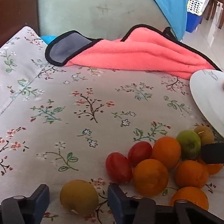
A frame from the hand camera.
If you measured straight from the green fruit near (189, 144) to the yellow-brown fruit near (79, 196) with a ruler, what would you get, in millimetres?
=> approx. 116 mm
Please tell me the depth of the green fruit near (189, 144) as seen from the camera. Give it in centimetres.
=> approx. 18.6 cm
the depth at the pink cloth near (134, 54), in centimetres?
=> approx. 31.8 cm
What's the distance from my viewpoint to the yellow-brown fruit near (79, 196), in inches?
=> approx. 5.4 in
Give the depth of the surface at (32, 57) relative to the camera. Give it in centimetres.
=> approx. 30.7 cm
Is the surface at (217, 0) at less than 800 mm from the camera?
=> no
